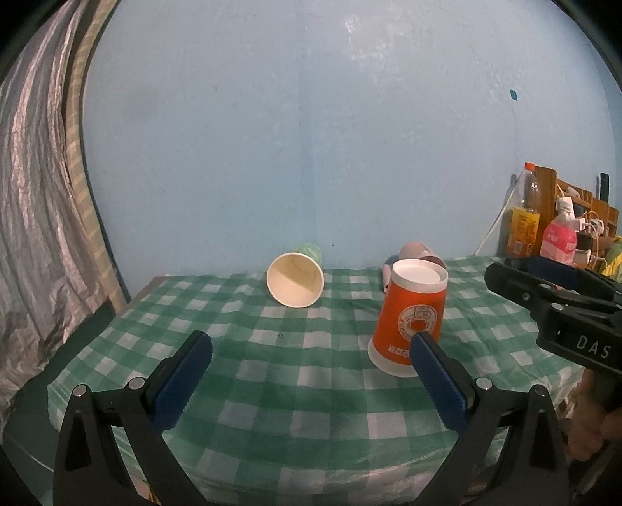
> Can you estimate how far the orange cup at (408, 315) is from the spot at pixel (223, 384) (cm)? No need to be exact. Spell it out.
Nineteen centimetres
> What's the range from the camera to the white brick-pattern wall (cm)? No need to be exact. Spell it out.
Not in view
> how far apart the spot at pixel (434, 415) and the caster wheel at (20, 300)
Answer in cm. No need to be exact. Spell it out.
Caster wheel not found
